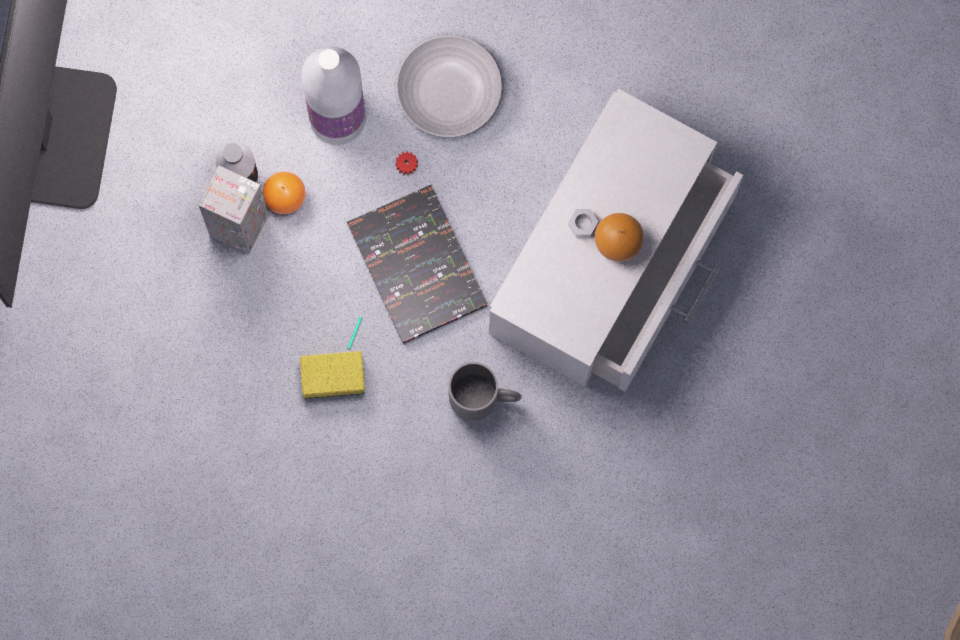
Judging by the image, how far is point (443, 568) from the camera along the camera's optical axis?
4365 mm

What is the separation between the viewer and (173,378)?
14.507 feet

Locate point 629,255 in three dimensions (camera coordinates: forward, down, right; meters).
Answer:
(4.247, -0.095, 0.220)

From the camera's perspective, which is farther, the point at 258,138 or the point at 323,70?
the point at 258,138

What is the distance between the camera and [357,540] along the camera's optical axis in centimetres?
437.3

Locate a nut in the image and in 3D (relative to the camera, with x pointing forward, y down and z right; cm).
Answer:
[578, 231], at (428.2, -13.1, 14.6)

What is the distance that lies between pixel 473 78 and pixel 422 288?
13.70 inches

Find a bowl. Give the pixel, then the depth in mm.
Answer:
[448,86], 4516 mm

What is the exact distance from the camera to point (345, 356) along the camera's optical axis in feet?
14.428

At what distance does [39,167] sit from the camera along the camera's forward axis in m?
4.479

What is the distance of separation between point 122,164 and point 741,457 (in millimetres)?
1060

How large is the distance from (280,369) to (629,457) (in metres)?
0.551

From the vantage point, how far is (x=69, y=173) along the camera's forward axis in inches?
176.26

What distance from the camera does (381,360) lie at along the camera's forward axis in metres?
4.430

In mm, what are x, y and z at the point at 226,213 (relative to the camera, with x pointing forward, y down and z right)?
(4278, -158, -376)

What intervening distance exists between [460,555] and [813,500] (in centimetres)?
54.3

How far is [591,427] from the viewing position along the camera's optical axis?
14.471 ft
